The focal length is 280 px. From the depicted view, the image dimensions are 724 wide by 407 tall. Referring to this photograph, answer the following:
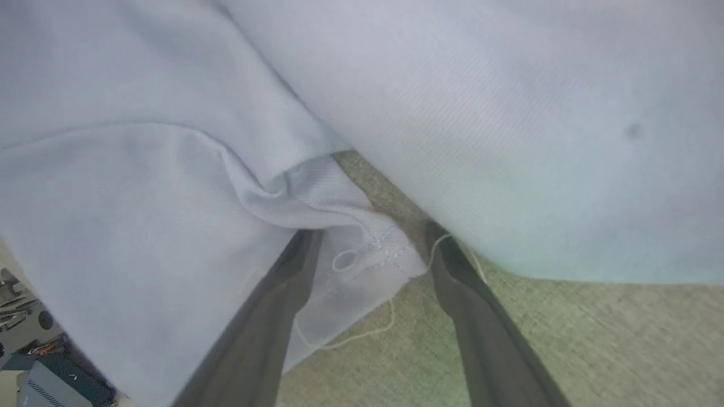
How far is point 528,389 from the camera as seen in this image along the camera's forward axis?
0.055 meters
